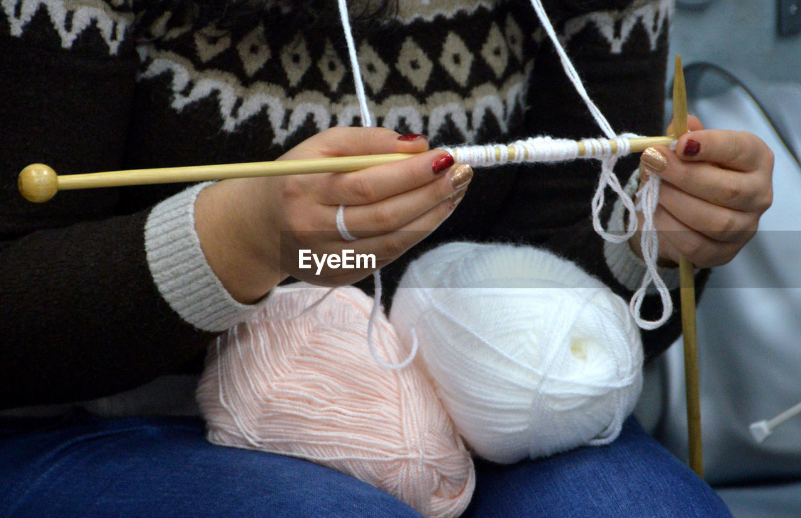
How big is the wooden knitting needle at column 51, row 185 along its longest side, in cm? Round it.

Roughly 30 cm.

Which is closest to the camera between the wooden knitting needle at column 51, row 185 and the knit sweater cuff at column 188, row 268?

The wooden knitting needle.

Measure the straight-line distance from the wooden knitting needle at column 51, row 185 to the knit sweater cuff at column 188, row 268. Report lengths in cm. Round it.

Roughly 10 cm.

How far back from the lens is the white yarn ball at column 520, row 348, in cm? Round it.

Roughly 54 cm.

Check whether the white yarn ball at column 520, row 348 measures more than 20 cm from side to side. True or false?

False.

